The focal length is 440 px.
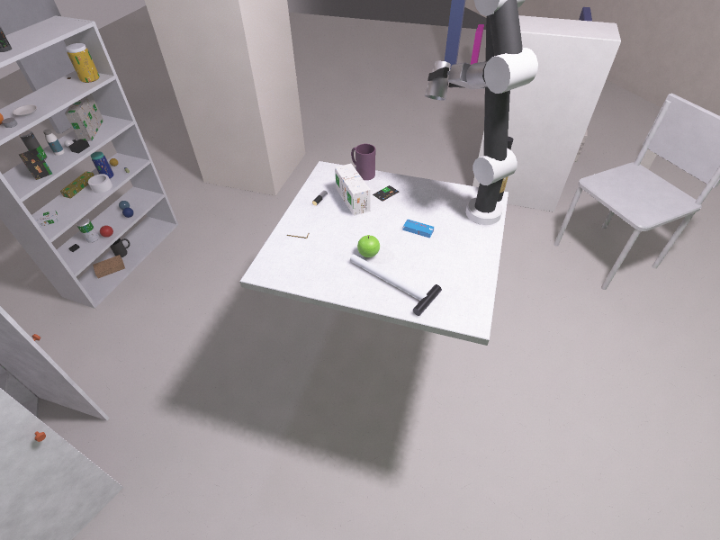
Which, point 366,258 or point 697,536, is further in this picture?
point 697,536

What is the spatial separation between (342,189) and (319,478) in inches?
44.89

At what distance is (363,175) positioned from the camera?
64.60 inches

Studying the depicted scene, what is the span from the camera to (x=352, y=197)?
1466mm

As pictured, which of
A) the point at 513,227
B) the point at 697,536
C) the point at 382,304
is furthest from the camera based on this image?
the point at 513,227

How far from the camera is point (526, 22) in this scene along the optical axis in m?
2.29

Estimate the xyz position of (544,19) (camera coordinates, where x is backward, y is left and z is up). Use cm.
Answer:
(-231.7, -96.7, 131.7)

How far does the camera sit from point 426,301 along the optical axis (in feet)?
4.01

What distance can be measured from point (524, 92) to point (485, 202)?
1312mm

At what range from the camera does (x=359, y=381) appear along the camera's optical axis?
6.740 ft

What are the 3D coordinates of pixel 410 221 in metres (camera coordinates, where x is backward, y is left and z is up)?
(-1.461, -0.169, 0.160)

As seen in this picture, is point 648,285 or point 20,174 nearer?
point 20,174

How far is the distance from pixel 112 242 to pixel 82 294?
30.8 centimetres

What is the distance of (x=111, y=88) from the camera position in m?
2.19

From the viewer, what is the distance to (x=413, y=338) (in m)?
2.21

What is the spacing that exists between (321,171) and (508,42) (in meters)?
0.82

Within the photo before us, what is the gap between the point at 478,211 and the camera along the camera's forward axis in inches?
57.93

